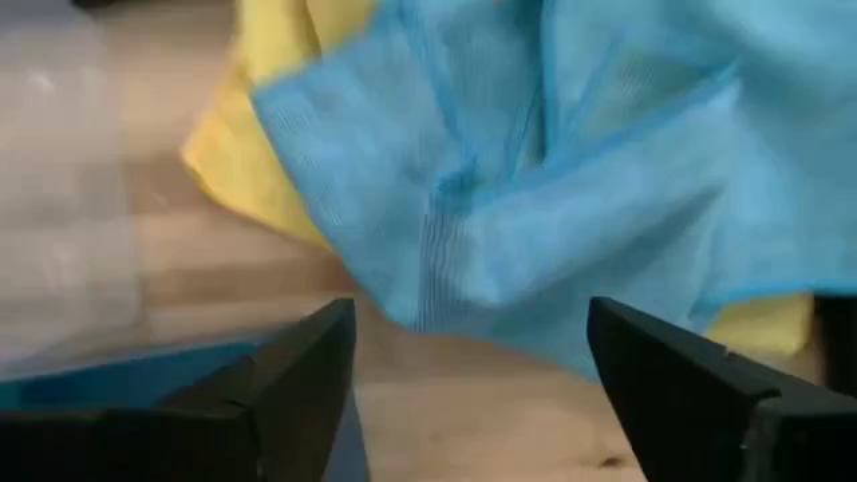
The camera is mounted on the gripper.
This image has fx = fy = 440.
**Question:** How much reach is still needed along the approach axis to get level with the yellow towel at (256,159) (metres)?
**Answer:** ~0.099 metres.

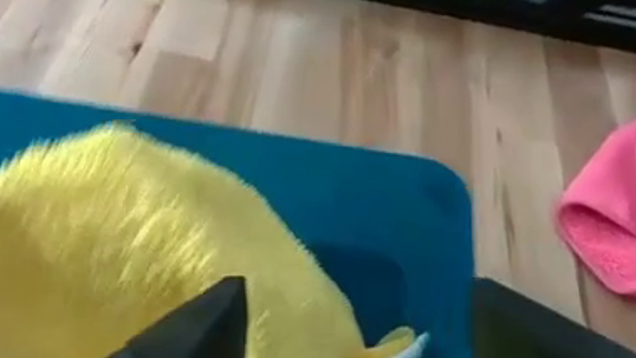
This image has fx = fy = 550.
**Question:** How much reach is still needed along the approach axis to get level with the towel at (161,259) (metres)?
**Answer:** ~0.035 metres.

